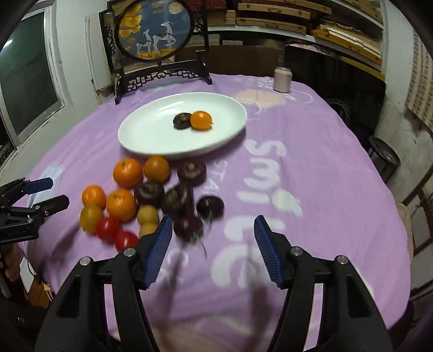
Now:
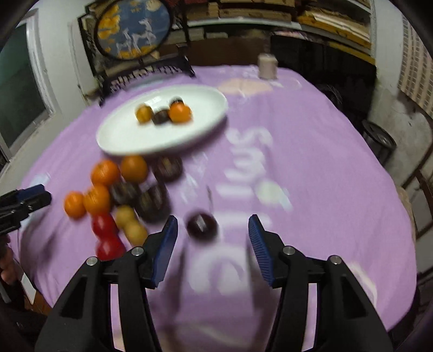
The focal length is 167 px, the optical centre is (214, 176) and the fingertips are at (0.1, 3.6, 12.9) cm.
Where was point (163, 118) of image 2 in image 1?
[185, 124]
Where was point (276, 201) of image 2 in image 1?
[290, 209]
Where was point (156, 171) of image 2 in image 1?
[182, 174]
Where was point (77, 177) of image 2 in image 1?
[96, 172]
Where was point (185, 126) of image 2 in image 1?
[206, 133]
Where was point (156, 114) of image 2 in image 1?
[178, 119]
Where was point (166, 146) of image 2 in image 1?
[187, 150]
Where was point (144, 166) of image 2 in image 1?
[167, 168]
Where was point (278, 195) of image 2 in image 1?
[292, 203]
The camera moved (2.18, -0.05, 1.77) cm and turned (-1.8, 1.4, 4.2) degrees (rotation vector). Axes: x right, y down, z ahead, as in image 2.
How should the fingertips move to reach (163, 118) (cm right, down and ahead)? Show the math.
Same point in image 1: (185, 124)
Lens distortion: too large to triangulate
Estimated depth ≈ 28.3 cm
Right of the camera ≈ -9.2 cm
Down from the camera ≈ -10.6 cm
Offset = (right, down, depth) − fingertips = (-9.2, -10.6, 28.3) − (0.1, 3.6, 12.9) = (-9.3, -14.2, 15.4) cm
Would closing now pinch that exact spot? no
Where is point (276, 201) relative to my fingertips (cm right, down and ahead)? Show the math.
Same point in image 1: (290, 209)
Lens distortion: too large to triangulate
Estimated depth ≈ 17.0 cm
Right of the camera ≈ 6.8 cm
Down from the camera ≈ 2.6 cm
Offset = (right, down, depth) − fingertips = (6.8, 2.6, 17.0) − (0.1, 3.6, 12.9) = (6.7, -1.0, 4.1) cm
Would closing now pinch that exact spot? no
